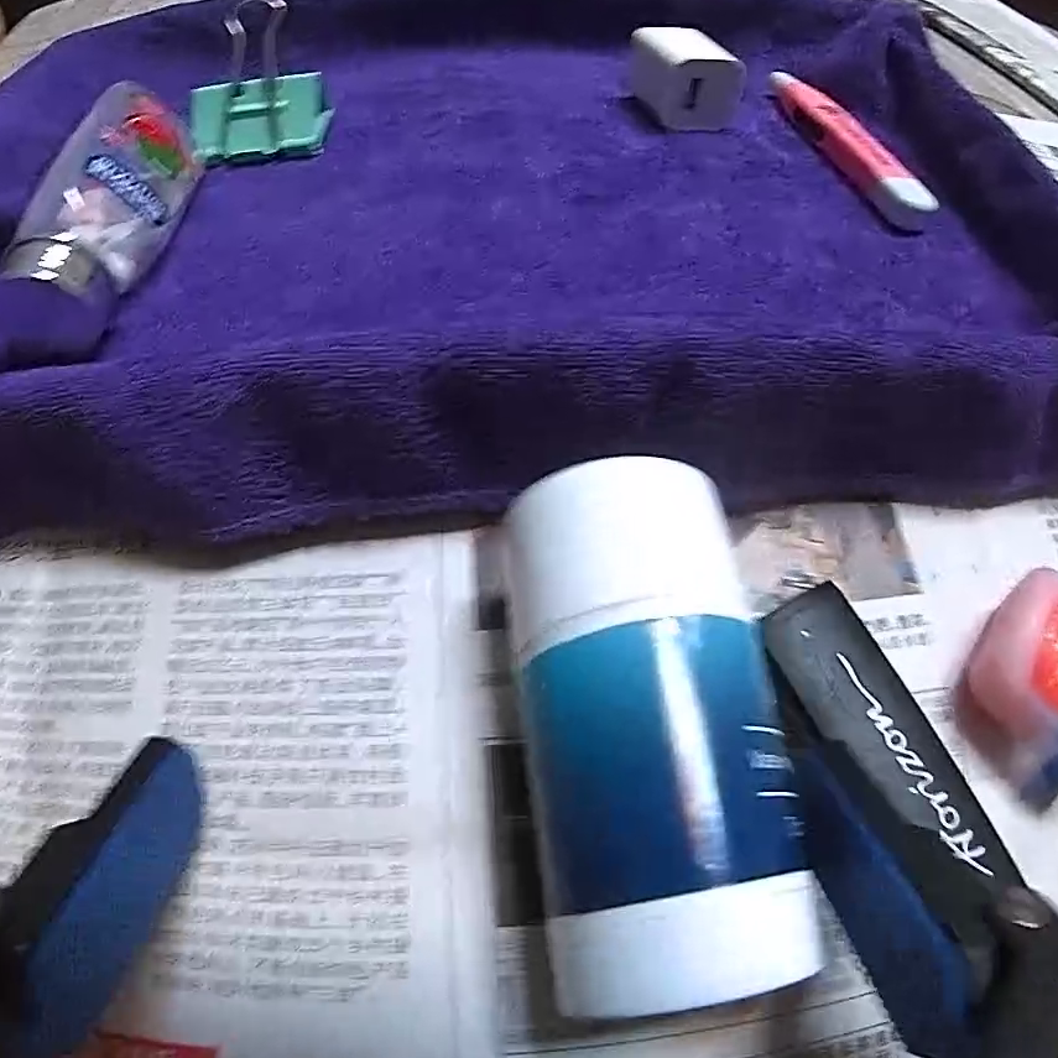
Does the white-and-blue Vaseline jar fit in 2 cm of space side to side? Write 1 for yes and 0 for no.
0
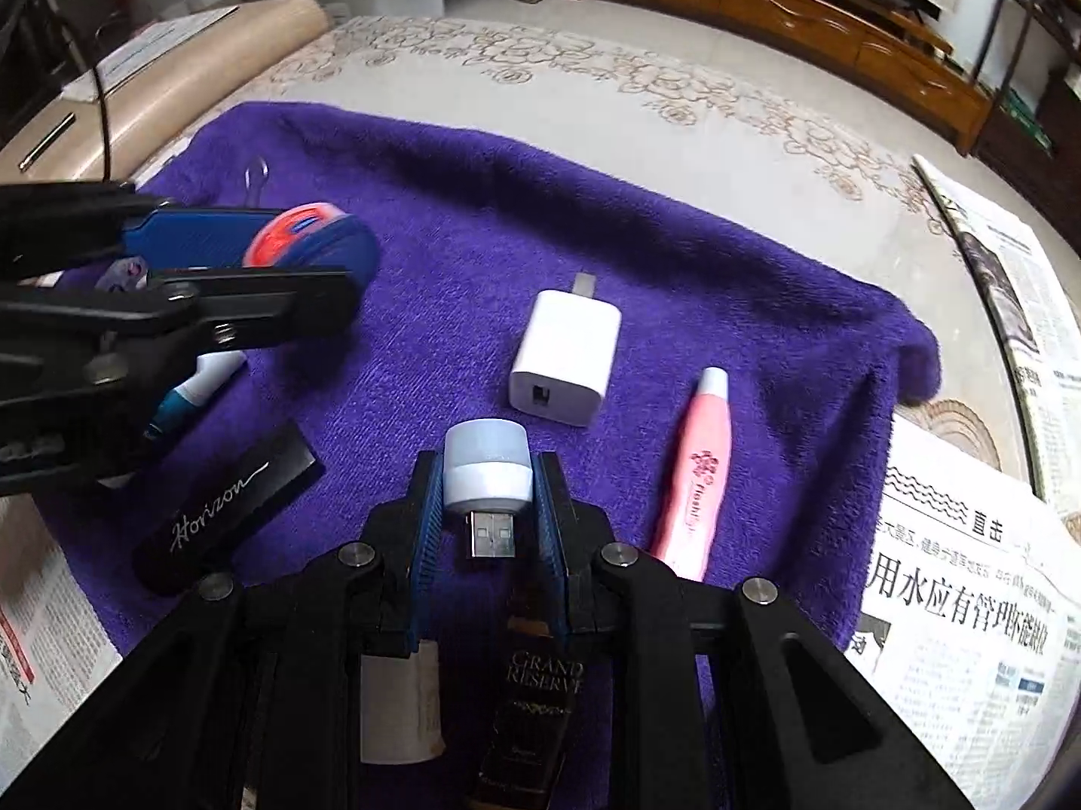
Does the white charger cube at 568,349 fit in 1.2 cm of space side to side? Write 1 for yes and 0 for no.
0
